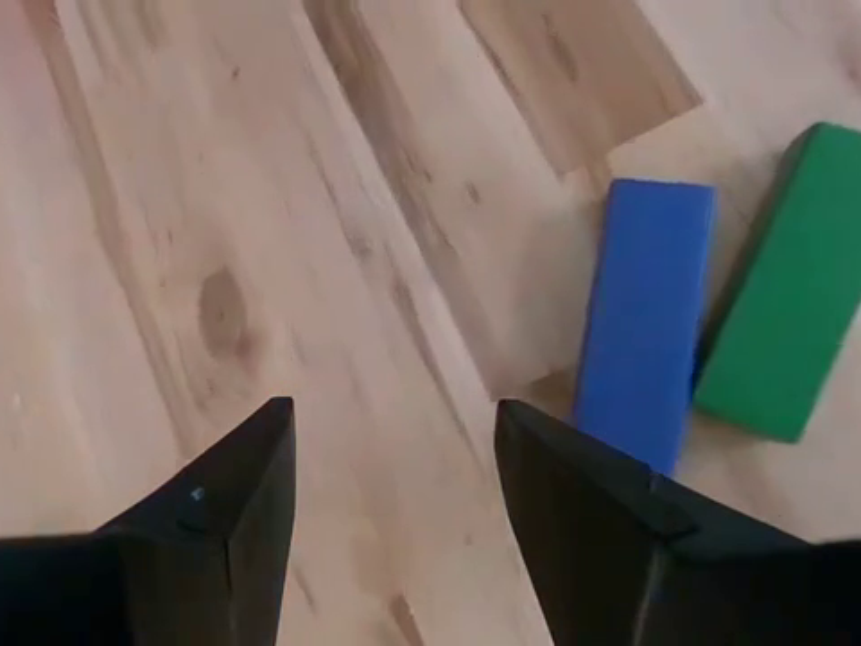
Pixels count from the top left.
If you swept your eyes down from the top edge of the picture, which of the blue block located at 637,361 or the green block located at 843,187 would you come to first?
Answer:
The green block
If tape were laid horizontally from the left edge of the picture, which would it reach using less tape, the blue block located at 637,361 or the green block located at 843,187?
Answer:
The blue block
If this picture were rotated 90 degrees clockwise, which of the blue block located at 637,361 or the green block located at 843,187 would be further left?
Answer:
The blue block
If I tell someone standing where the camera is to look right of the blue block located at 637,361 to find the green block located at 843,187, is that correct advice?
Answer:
Yes
